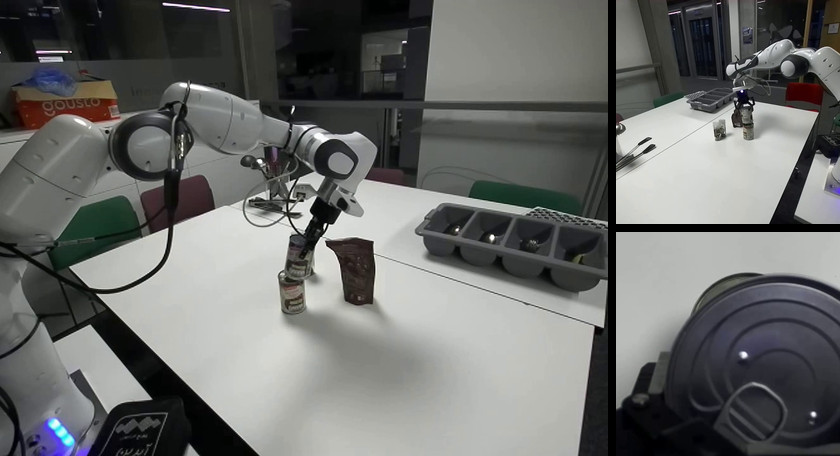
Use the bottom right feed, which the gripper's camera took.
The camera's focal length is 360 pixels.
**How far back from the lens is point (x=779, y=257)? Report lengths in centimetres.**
34.8 centimetres

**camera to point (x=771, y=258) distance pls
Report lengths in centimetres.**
34.8 centimetres

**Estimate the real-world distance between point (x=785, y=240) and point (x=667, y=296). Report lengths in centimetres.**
12.6 centimetres

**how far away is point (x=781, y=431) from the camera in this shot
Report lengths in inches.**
5.5 inches

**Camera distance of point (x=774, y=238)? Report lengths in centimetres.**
35.1 centimetres

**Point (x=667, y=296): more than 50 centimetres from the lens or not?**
no

